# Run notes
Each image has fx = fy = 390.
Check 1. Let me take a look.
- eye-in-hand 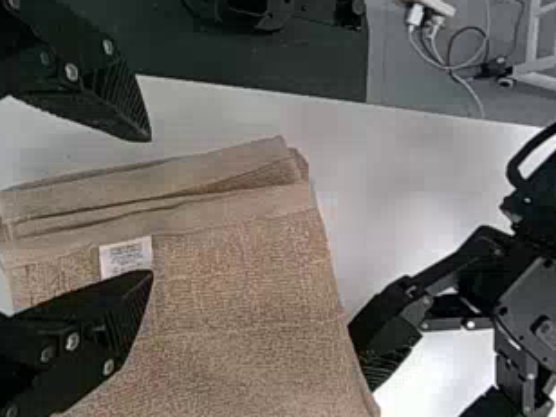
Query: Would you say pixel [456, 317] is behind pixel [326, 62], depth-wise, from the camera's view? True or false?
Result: False
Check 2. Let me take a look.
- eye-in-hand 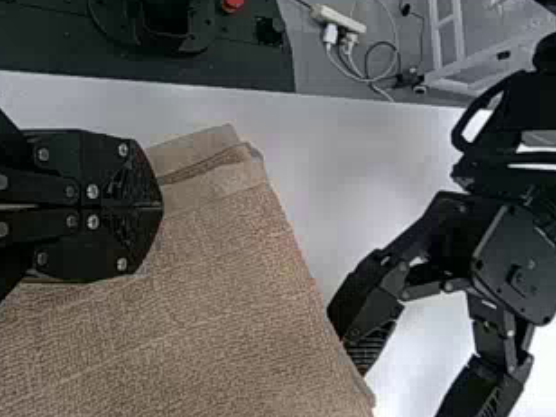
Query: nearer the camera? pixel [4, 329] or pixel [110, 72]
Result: pixel [4, 329]
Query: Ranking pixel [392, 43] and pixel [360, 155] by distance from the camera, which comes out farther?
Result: pixel [392, 43]
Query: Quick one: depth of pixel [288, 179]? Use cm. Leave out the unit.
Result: 29.0
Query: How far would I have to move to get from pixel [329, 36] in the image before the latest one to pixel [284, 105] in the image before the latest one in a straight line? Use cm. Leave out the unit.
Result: 59.2
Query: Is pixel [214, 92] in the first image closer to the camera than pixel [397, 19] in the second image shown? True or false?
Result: True
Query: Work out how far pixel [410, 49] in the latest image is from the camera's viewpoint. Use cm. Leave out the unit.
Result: 153.7
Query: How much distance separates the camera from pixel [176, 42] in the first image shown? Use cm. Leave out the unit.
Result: 69.0
